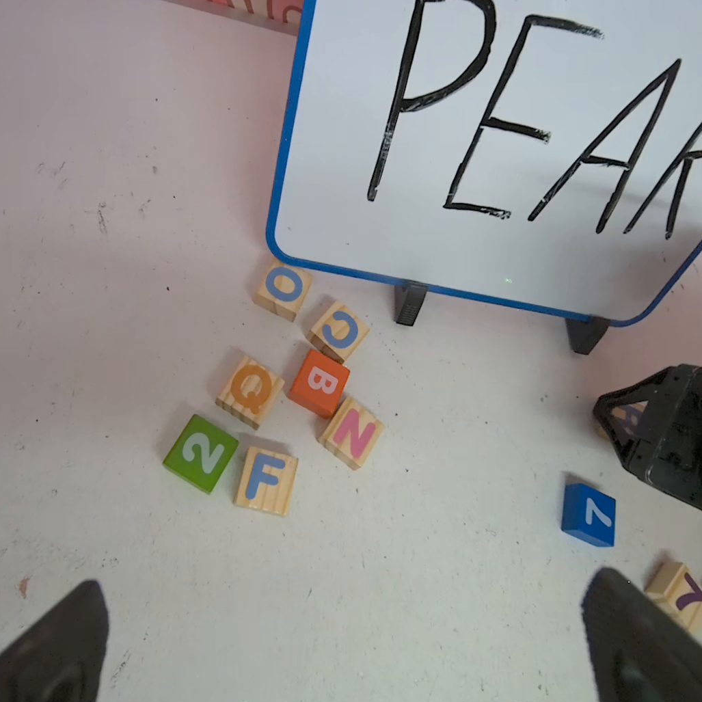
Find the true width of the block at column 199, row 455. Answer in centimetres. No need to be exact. Approximately 3 centimetres.
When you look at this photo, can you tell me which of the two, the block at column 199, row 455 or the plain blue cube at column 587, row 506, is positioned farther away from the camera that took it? The plain blue cube.
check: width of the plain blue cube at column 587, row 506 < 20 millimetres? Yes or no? No.
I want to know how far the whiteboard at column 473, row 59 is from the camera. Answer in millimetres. Approximately 239 millimetres.
